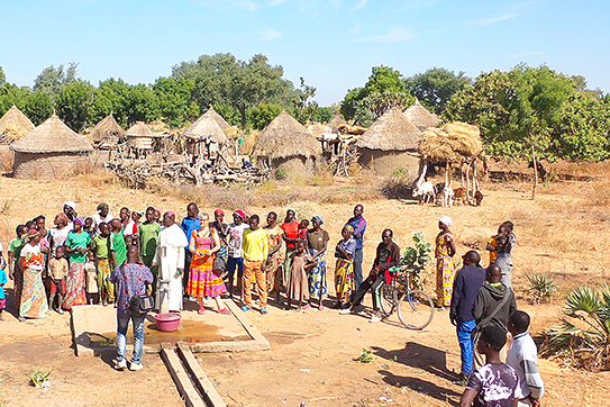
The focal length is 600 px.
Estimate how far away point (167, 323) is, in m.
7.559
